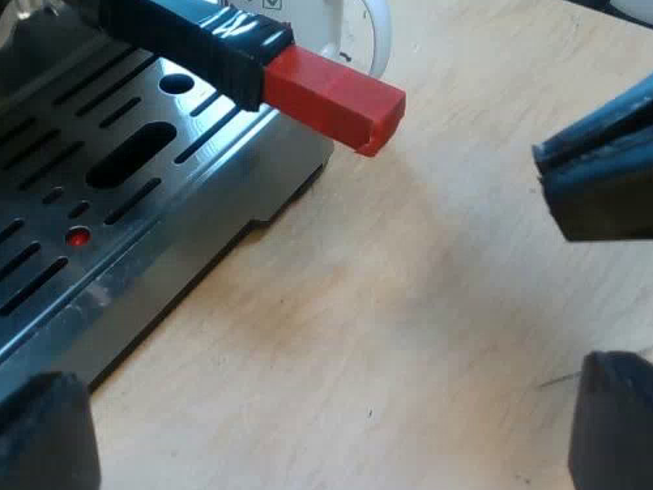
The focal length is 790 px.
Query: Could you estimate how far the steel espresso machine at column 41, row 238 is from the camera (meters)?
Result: 0.345
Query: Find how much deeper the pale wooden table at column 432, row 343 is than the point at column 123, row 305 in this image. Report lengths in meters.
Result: 0.053
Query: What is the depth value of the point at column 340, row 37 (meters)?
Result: 0.520
